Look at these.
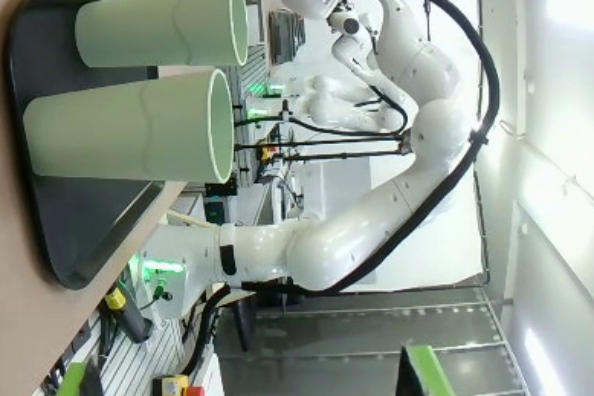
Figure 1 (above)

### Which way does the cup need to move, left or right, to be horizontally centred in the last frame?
right

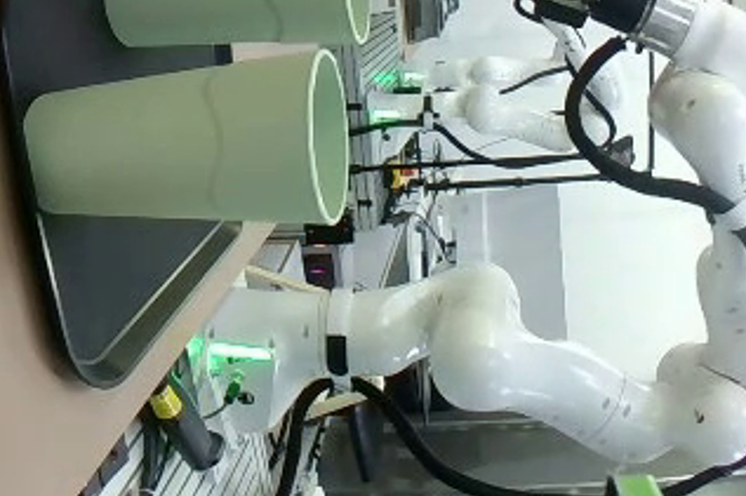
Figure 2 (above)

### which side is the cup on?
left

